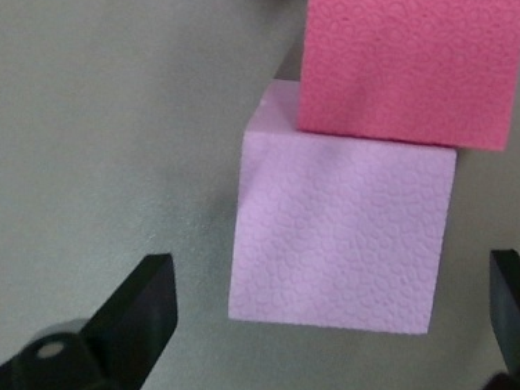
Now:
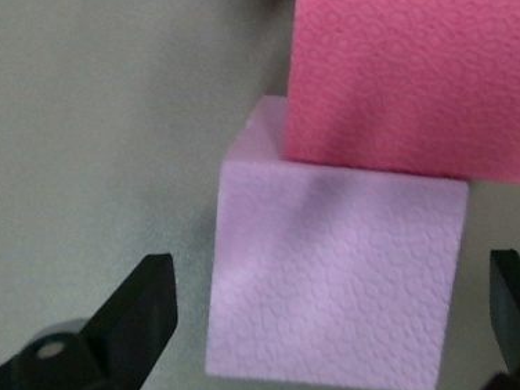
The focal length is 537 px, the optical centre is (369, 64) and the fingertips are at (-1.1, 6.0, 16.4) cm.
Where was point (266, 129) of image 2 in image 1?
[278, 107]
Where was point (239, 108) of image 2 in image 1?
[251, 91]
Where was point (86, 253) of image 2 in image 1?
[109, 224]
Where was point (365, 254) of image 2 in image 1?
[368, 212]
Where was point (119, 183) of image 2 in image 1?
[140, 159]
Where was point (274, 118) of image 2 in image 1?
[284, 98]
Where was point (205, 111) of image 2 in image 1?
[219, 94]
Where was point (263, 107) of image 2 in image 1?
[273, 89]
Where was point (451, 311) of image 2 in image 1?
[442, 263]
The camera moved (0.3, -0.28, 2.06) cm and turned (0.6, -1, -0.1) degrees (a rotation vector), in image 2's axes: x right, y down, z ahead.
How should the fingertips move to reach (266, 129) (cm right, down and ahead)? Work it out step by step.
Same point in image 1: (278, 107)
Lens distortion: small
Without the rotation = (278, 107) rotated by (-0.6, 1, 0.1) degrees = (287, 112)
Disparity in x = 287 - 266 = 21 px
Pixels from centre = 287 - 369 = -82 px
Depth = (focal length × move right - pixels from centre × move ahead) / disparity = (537 × 0.3 - (-82) × 2.06) / 21 = (161.1 - (-168.92)) / 21 = 330.02 / 21 = 15.7 cm
Right of the camera = (x - centre x) × depth / focal length = (266 - 369) × 15.7 / 537 = -3.0 cm
Down from the camera = (y - centre y) × depth / focal length = (129 - 64) × 15.7 / 537 = 1.9 cm
From the fingertips = (right, down, depth) - fingertips = (-3.0, 1.9, 15.7) - (-1.1, 6.0, 16.4) = (-1.9, -4.1, -0.7) cm
Would the fingertips close on that exact spot? no
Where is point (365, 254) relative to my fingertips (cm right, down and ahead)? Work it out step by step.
Same point in image 1: (368, 212)
Lens distortion: small
Without the rotation = (368, 212) rotated by (-0.6, 1, 0.1) degrees = (377, 218)
Disparity in y = 218 - 254 = -36 px
Pixels from centre = 218 - 64 = 154 px
Depth = (focal length × move down - pixels from centre × move ahead) / disparity = (537 × (-0.28) - 154 × 2.06) / (-36) = (-150.36 - 317.24) / (-36) = -467.6 / (-36) = 13.0 cm
Right of the camera = (x - centre x) × depth / focal length = (365 - 369) × 13.0 / 537 = -0.1 cm
Down from the camera = (y - centre y) × depth / focal length = (254 - 64) × 13.0 / 537 = 4.6 cm
From the fingertips = (right, down, depth) - fingertips = (-0.1, 4.6, 13.0) - (-1.1, 6.0, 16.4) = (1.0, -1.4, -3.4) cm
Would the fingertips close on that exact spot? maybe
